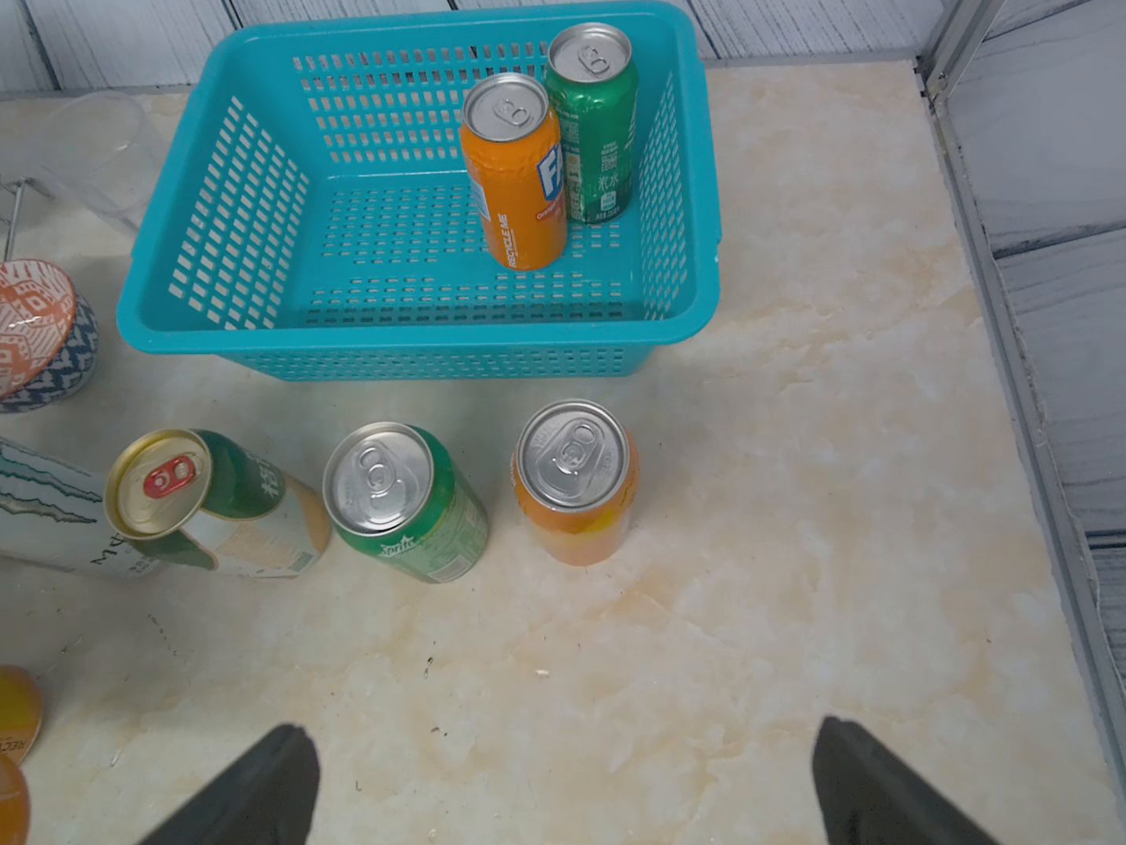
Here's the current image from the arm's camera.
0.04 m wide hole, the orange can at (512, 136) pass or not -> No.
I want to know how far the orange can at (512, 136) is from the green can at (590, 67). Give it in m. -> 0.072 m.
